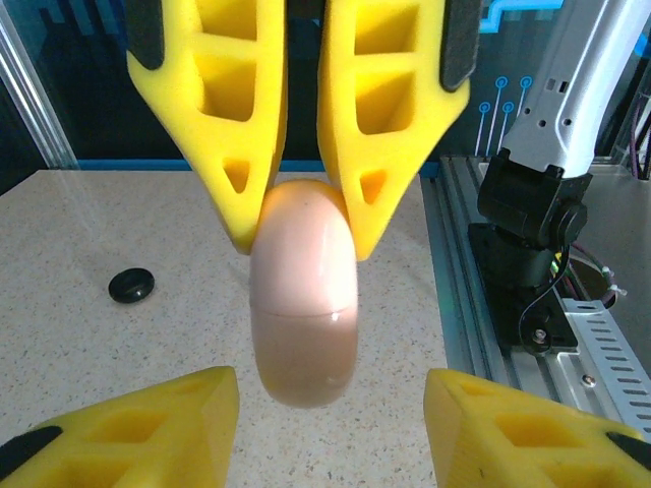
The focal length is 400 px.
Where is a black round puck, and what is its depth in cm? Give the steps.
Location: (132, 285)
Edges: (109, 286), (154, 286)
Size in the image = 154 − 109 = 45 px
Real size ≈ 4.8 cm
Depth = focal length × real size ÷ size in the image = 400 × 4.8 ÷ 45 = 42.7 cm
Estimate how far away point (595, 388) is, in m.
0.333
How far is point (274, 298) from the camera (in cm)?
6.3
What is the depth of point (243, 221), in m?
0.072
